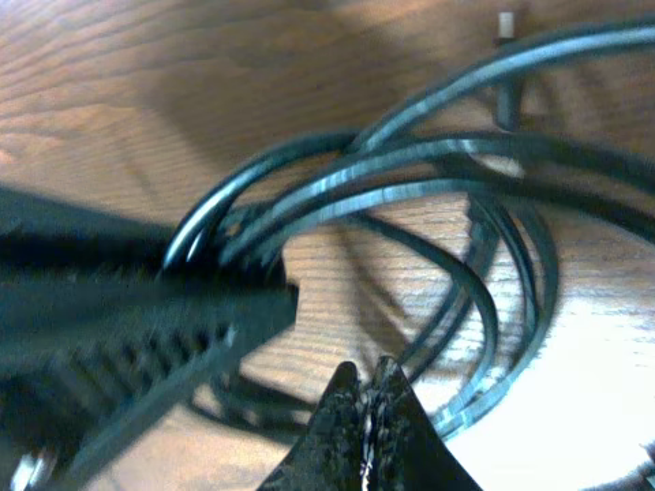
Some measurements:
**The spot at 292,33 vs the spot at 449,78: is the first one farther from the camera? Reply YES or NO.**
YES

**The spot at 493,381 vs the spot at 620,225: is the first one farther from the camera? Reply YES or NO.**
YES

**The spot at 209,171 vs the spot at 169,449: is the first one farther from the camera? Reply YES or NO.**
NO

